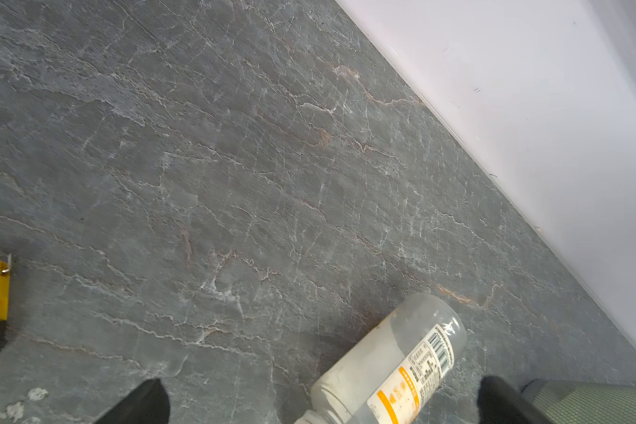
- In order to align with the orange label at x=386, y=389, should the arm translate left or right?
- To center on the orange label at x=386, y=389, the arm must translate right.
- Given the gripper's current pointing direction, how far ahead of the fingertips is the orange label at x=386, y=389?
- Projected onto the approach axis, the distance from the fingertips to the orange label at x=386, y=389 comes to 7.0 centimeters.
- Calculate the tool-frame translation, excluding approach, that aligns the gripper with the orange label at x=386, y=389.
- To line the gripper up with the orange label at x=386, y=389 in its own frame, it should move 4.6 centimeters to the right and 9.1 centimeters down.
